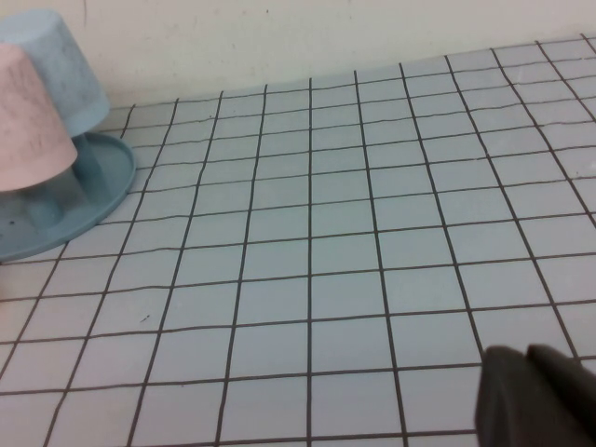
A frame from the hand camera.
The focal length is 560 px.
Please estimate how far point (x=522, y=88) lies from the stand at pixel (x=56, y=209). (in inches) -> 15.3 in.
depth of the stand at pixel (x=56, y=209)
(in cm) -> 40.4 cm.
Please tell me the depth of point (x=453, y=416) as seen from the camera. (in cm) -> 26.8 cm.
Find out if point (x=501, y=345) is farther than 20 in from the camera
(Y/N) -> N.
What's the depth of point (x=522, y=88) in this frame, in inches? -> 19.1 in.
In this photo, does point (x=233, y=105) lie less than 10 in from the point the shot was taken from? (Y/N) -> N.
